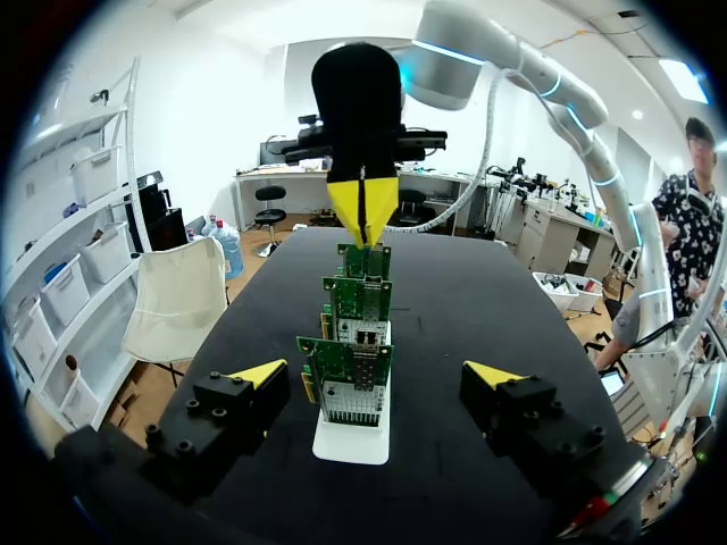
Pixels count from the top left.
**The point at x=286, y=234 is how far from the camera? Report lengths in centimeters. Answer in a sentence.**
I'd say 260.0 cm.

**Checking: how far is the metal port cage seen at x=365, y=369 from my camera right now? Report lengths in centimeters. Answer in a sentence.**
It's 15.1 cm away.

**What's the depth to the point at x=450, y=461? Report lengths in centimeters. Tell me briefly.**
19.4 cm or so.

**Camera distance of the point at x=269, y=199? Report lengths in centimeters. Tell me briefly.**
211.4 cm from the camera.

